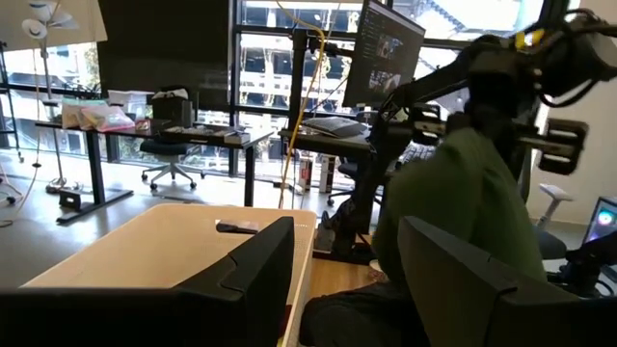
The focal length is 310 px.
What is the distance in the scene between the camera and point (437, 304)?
0.077 metres

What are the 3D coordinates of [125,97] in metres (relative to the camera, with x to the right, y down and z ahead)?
(-1.466, -0.623, 2.442)

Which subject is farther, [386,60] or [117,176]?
[117,176]

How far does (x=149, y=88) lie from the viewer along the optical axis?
3.355 meters

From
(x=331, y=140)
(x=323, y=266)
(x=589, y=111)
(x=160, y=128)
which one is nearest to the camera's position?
(x=323, y=266)

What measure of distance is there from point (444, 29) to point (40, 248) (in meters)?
3.826

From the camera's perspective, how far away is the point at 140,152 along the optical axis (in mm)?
3487

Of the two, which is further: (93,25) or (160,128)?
(93,25)

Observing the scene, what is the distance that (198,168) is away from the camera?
3556 millimetres

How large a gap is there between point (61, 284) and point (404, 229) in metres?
0.445

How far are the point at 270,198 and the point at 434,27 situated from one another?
237.3 cm

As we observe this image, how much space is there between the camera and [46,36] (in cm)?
244.1

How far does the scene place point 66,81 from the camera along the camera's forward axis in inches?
131.70

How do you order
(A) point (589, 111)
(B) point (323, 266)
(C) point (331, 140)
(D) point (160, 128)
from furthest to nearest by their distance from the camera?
(A) point (589, 111) → (D) point (160, 128) → (C) point (331, 140) → (B) point (323, 266)

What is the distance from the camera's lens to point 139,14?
10.354 feet

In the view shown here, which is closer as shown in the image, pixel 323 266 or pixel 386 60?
pixel 323 266

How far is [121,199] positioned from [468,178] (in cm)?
320.4

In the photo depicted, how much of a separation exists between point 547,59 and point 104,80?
4014mm

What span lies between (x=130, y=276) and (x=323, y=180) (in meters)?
2.957

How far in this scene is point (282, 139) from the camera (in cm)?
127.4

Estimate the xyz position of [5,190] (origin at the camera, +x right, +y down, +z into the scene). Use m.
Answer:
(-2.756, 0.123, 2.779)

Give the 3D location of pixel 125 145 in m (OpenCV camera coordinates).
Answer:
(-2.081, -0.354, 3.471)

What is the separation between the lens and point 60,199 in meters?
2.695
